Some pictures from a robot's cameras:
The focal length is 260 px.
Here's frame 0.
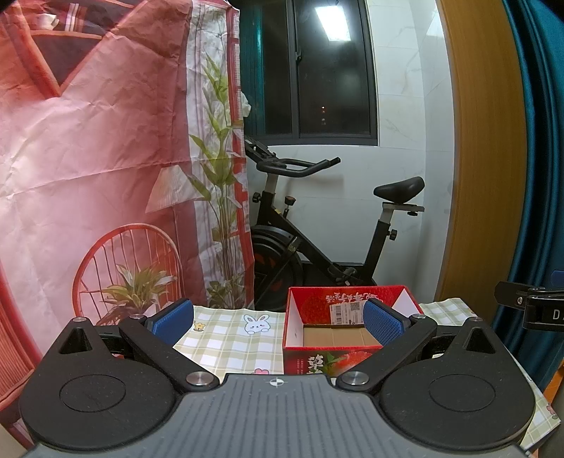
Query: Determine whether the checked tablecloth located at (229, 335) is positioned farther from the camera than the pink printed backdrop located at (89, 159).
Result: Yep.
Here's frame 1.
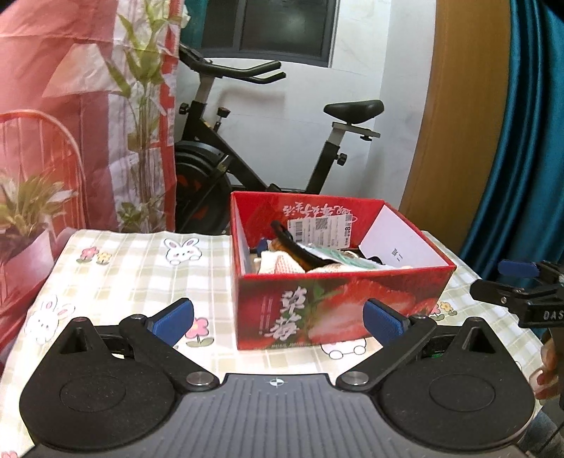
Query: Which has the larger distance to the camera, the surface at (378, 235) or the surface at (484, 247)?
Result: Probably the surface at (484, 247).
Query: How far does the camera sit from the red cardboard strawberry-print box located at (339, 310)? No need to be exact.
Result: The red cardboard strawberry-print box located at (339, 310) sits about 307 mm away.
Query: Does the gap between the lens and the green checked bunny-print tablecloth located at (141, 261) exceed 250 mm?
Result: Yep.
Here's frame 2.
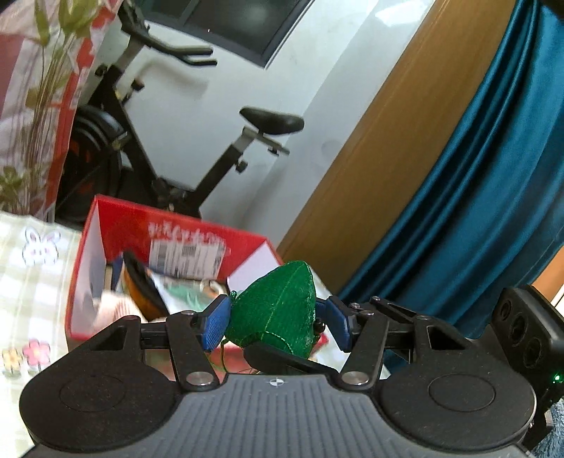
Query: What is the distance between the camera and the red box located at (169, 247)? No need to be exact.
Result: Somewhere near 402 mm.
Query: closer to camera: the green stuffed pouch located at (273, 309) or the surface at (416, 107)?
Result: Pretty sure it's the green stuffed pouch located at (273, 309).
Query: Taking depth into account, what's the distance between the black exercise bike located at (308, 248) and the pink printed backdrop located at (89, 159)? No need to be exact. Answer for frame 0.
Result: Around 1085 mm.
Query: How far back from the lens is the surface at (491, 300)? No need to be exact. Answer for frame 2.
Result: 564 mm, roughly.
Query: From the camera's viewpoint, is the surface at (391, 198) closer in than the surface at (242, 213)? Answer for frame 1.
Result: Nope.
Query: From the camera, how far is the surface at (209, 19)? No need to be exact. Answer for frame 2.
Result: Its depth is about 946 mm.
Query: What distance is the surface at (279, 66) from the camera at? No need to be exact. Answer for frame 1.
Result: It's 722 mm away.
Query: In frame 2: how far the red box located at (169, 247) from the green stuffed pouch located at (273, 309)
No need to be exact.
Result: Roughly 319 mm in a straight line.
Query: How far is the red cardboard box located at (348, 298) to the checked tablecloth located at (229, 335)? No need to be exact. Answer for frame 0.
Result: Just about 328 mm.
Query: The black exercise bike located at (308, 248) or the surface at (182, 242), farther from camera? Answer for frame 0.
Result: The black exercise bike located at (308, 248) sits farther back.
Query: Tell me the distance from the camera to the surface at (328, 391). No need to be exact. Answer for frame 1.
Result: It's roughly 55 mm from the lens.
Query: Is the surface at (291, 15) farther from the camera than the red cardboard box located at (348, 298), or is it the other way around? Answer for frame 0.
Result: I think the surface at (291, 15).
